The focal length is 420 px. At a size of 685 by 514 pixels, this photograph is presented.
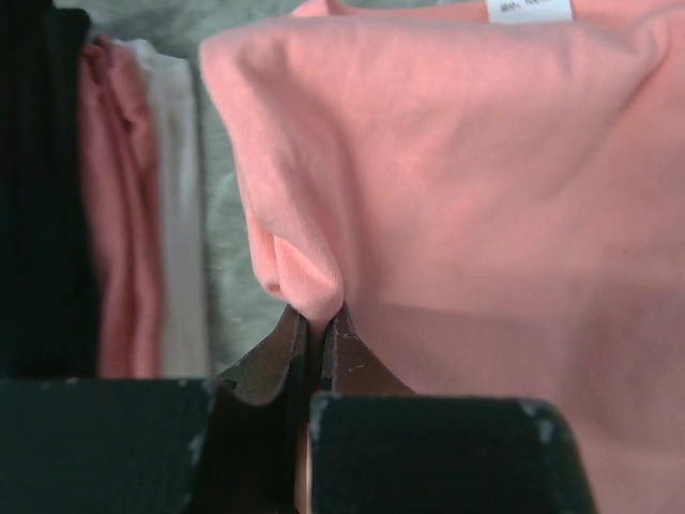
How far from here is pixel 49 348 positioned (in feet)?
0.576

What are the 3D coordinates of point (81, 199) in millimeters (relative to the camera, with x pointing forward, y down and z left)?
(186, -27, 116)

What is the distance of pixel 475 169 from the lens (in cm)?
13.2

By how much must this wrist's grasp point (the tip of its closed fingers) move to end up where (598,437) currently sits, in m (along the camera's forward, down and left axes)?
(0.000, 0.046, -0.099)

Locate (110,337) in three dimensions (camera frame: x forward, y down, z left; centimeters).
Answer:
(19.8, 3.7, 11.0)

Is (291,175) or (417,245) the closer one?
(291,175)

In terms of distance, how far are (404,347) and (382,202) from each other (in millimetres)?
52

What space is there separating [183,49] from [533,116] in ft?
0.595

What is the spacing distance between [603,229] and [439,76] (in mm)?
77

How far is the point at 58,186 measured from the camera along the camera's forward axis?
17.7 centimetres

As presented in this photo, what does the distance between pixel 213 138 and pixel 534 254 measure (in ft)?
0.540

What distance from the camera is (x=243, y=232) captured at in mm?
219

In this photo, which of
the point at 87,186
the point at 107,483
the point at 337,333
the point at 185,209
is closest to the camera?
the point at 107,483

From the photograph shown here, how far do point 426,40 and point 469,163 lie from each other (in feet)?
0.125

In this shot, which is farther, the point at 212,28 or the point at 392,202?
the point at 212,28

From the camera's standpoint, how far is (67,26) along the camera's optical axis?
173 millimetres

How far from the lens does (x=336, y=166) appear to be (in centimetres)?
12.7

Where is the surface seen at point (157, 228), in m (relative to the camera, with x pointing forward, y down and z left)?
(0.210, -0.016, 0.092)

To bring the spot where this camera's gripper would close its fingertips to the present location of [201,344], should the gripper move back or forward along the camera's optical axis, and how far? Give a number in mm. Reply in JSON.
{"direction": "forward", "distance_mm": 90}

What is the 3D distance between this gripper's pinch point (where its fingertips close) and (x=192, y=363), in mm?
121

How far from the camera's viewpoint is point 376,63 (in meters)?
0.118

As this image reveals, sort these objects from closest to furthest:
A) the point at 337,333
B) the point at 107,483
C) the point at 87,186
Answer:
the point at 107,483 < the point at 337,333 < the point at 87,186

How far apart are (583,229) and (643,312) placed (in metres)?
0.035

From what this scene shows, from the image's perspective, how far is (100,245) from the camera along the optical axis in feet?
0.635

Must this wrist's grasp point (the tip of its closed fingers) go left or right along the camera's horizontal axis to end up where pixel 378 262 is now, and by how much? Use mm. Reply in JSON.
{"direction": "right", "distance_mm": 19}

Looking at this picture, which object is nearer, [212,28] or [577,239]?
[577,239]

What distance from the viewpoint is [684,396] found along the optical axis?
0.140 m
